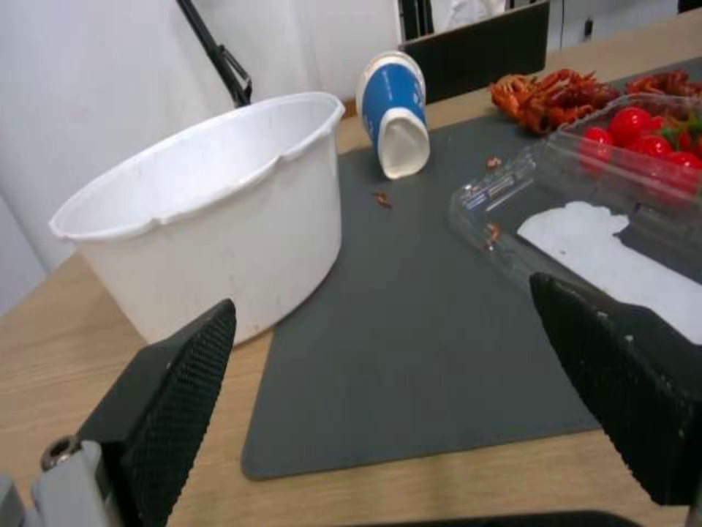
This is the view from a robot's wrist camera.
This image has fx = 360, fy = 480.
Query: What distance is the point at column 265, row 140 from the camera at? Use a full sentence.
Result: The camera is separated from the point at column 265, row 140 by 39.2 cm.
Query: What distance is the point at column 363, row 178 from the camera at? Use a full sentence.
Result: The camera is separated from the point at column 363, row 178 by 43.7 cm.
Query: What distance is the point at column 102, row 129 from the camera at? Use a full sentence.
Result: The camera is separated from the point at column 102, row 129 by 74.8 cm.
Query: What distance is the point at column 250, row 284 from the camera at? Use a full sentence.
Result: The camera is separated from the point at column 250, row 284 by 25.2 cm.
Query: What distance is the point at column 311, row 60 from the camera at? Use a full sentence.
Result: The camera is separated from the point at column 311, row 60 by 67.6 cm.
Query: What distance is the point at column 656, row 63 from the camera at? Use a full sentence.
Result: The camera is separated from the point at column 656, row 63 by 50.9 cm.
